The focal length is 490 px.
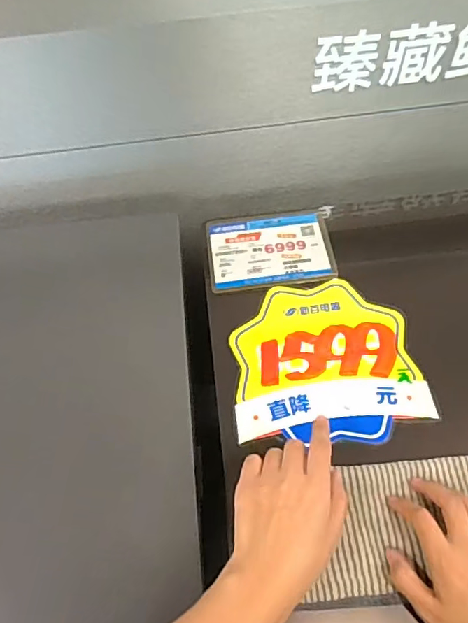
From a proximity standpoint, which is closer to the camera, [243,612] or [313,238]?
[243,612]

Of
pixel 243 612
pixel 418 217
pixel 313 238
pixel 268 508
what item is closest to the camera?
pixel 243 612

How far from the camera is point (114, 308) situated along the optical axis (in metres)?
0.918

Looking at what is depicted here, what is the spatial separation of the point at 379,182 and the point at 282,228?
0.869 feet

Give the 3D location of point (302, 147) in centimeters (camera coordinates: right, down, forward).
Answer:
(10.1, -24.1, 72.2)

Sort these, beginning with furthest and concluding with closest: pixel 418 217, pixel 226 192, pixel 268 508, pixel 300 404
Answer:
pixel 418 217 → pixel 226 192 → pixel 300 404 → pixel 268 508

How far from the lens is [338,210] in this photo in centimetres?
83.6

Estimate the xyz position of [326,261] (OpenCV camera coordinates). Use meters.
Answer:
(0.114, -0.061, 0.605)

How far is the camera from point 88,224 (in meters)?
0.817

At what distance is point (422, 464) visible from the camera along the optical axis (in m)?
0.481

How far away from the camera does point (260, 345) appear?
555 millimetres

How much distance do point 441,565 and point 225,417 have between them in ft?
0.764

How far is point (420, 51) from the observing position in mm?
616

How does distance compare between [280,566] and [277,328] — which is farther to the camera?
[277,328]

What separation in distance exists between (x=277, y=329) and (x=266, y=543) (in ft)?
0.823

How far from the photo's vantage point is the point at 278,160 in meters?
0.735

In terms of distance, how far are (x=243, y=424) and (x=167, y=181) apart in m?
0.414

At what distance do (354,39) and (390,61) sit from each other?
2.52 inches

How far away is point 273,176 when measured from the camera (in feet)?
2.507

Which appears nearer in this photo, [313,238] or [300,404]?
[300,404]

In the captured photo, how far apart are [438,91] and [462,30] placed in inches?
3.30

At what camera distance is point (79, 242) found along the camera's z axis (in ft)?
2.758

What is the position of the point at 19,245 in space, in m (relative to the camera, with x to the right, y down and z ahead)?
(-0.343, -0.107, 0.787)
